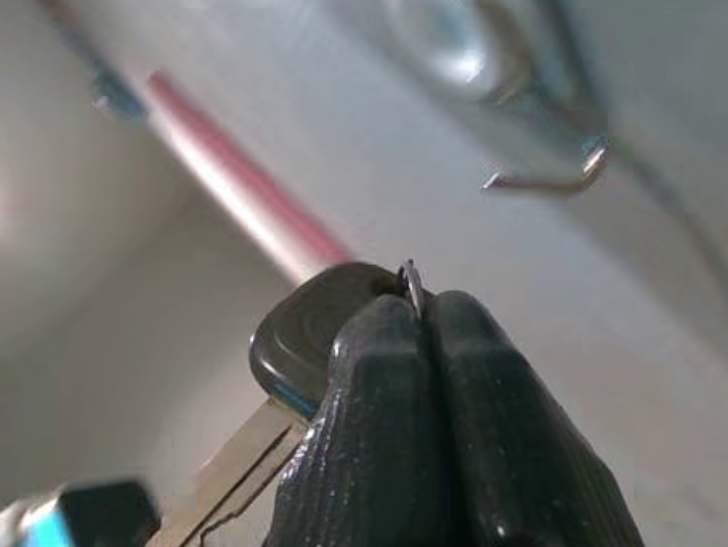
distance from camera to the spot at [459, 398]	6.8 cm
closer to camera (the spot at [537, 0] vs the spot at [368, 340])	the spot at [368, 340]
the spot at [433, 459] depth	6.3 cm
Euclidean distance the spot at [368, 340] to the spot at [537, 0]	6.6 cm
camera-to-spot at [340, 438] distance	6.2 cm
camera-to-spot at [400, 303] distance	9.0 cm
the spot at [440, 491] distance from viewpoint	6.1 cm
